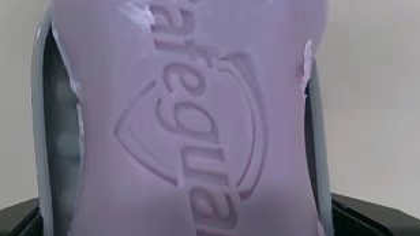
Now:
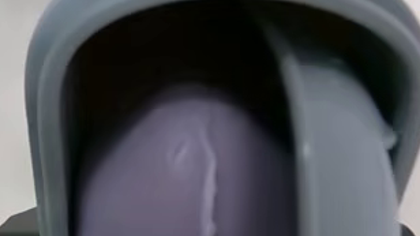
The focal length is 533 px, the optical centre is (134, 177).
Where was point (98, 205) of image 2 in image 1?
moved
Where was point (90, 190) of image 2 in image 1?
moved
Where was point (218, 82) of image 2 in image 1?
moved
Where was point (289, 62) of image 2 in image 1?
moved
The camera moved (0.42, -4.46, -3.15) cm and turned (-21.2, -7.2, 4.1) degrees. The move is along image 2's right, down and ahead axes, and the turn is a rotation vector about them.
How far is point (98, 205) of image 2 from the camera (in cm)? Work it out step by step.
Match in image 1: it moved, so can't triangulate
Depth ≈ 6.0 cm
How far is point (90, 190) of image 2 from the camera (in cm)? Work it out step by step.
Match in image 1: it moved, so can't triangulate
Depth ≈ 6.1 cm
